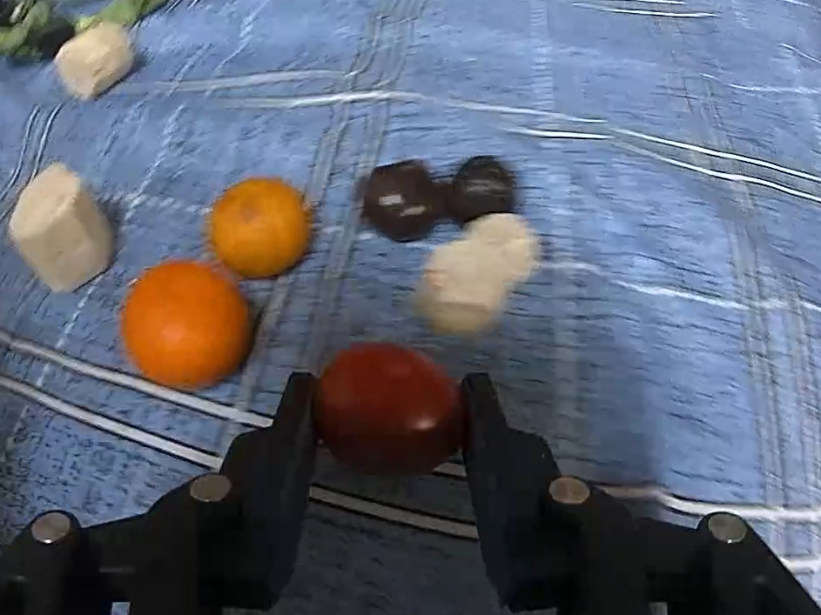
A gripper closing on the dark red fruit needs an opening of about 2.9 centimetres.
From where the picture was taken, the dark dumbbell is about 16.6 centimetres away.
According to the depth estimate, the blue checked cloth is 21.5 centimetres from the camera.
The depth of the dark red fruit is 10.2 centimetres.
